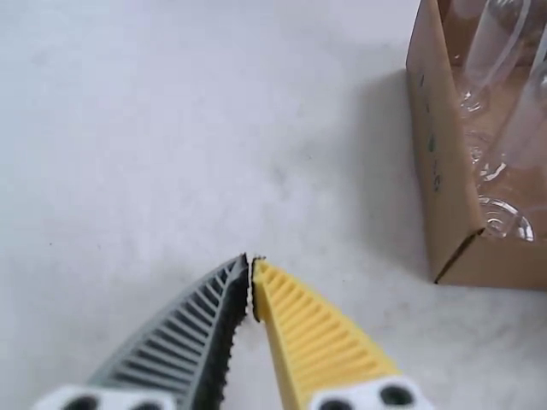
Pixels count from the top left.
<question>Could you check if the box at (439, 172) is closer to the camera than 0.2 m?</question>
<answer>Yes</answer>
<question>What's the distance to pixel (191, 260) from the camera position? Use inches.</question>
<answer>Roughly 7.7 in.</answer>
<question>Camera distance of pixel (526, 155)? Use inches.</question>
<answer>About 8.0 in.</answer>
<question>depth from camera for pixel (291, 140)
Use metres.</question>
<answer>Close to 0.234 m.</answer>
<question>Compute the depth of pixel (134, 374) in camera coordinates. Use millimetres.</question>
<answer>Approximately 83 mm.</answer>
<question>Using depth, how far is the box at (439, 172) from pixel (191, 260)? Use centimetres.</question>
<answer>They're about 12.4 cm apart.</answer>
